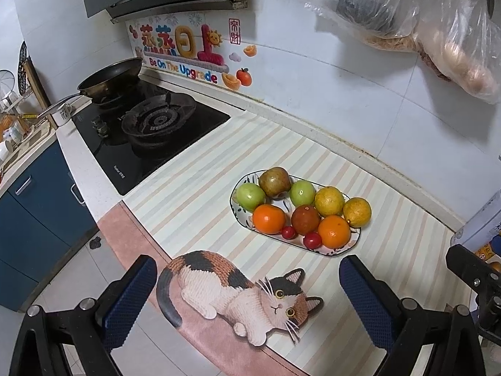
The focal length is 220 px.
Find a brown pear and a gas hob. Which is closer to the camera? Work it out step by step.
Brown pear: at (274, 181), depth ~ 43.8 cm
Gas hob: at (151, 133), depth ~ 61.0 cm
Comparison: 43.8 < 61.0
Closer to the camera: brown pear
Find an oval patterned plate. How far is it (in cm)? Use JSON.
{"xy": [240, 215], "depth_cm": 44.5}
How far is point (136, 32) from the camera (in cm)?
80.1
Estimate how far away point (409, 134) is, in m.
0.39
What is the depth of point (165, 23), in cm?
64.8
